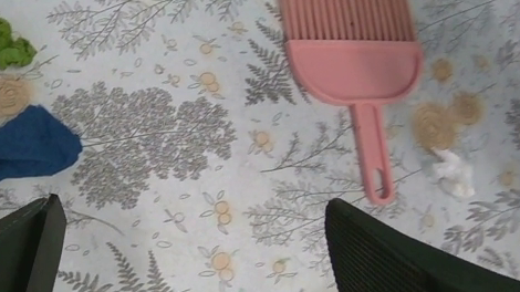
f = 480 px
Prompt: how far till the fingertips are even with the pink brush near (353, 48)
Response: Still 8.8 inches.

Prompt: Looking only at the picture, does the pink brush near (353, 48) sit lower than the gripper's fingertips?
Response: No.

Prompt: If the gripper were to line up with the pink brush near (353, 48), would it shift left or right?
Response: Easy: right.

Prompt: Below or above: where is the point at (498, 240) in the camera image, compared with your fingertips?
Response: In the camera image, the point at (498, 240) is below the fingertips.

